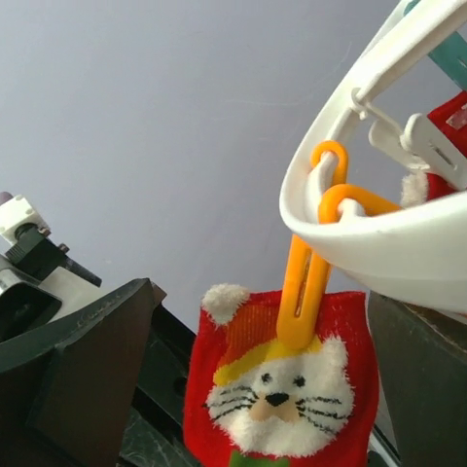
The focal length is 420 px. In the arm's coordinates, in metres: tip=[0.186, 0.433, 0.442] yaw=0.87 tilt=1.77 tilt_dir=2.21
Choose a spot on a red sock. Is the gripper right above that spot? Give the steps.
Red sock: pixel (280, 404)
Where the gripper would land: (291, 313)
Error right in the picture ≈ -0.026 m
Error up in the picture ≈ -0.017 m
Picture right, in the arm's axes = (cos(yaw), sin(yaw)) = (cos(0.87), sin(0.87)) = (0.645, 0.764)
Picture up, in the arm's axes = (-sin(yaw), cos(yaw)) = (-0.764, 0.645)
Move = error right * picture right + error up * picture up = -0.026 * (0.645, 0.764) + (-0.017) * (-0.764, 0.645) = (-0.004, -0.031) m
New position = tip + move = (0.186, 0.433) + (-0.004, -0.031) = (0.182, 0.402) m
Distance to move = sqrt((-0.004)^2 + (-0.031)^2) = 0.031 m
Lined up (within 0.02 m)? 0.031 >= 0.02, so no
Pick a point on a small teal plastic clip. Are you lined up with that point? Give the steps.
Small teal plastic clip: pixel (454, 57)
Where the gripper would land: (291, 313)
Error right in the picture ≈ 0.109 m
Error up in the picture ≈ 0.102 m
Picture right, in the arm's axes = (cos(yaw), sin(yaw)) = (cos(0.87), sin(0.87)) = (0.645, 0.764)
Picture up, in the arm's axes = (-sin(yaw), cos(yaw)) = (-0.764, 0.645)
Move = error right * picture right + error up * picture up = 0.109 * (0.645, 0.764) + 0.102 * (-0.764, 0.645) = (-0.008, 0.149) m
New position = tip + move = (0.186, 0.433) + (-0.008, 0.149) = (0.178, 0.582) m
Distance to move = sqrt((-0.008)^2 + 0.149^2) = 0.149 m
Lined up (within 0.02 m)? 0.149 >= 0.02, so no
